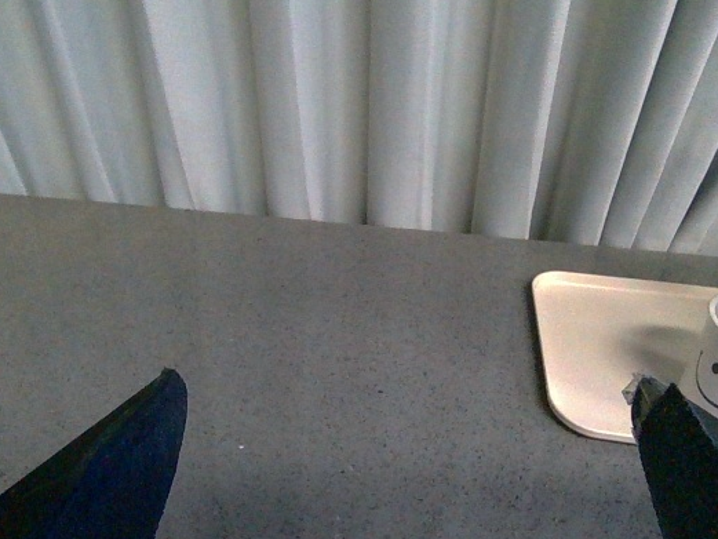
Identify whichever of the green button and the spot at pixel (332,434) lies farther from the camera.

There isn't a green button in this view.

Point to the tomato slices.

I can't see the tomato slices here.

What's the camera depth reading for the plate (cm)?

49.3 cm

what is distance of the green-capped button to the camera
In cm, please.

The camera can't see the green-capped button from here.

